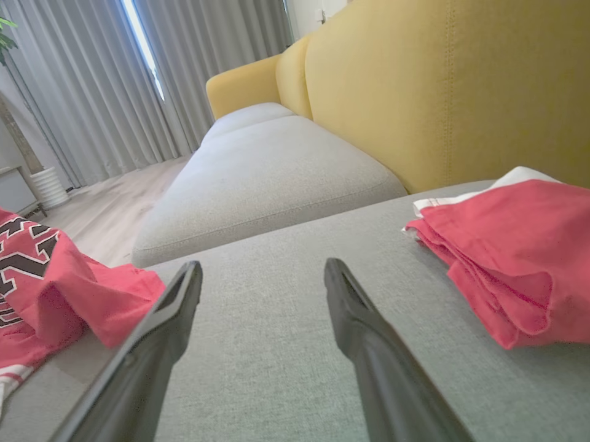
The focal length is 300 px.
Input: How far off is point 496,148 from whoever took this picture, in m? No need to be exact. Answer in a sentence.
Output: Point 496,148 has a depth from the camera of 0.51 m.
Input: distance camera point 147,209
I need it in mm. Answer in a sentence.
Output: Point 147,209 has a depth from the camera of 1940 mm.
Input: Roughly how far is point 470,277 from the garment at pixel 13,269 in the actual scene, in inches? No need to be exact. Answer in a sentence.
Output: The real-world distance between point 470,277 and the garment at pixel 13,269 is approximately 16 in.
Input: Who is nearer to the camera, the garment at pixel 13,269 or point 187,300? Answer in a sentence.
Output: Comparing the garment at pixel 13,269 with point 187,300, the nearer to the camera is point 187,300.
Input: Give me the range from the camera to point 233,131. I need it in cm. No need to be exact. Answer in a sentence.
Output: The camera is separated from point 233,131 by 157 cm.
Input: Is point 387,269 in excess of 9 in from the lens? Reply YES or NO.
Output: YES
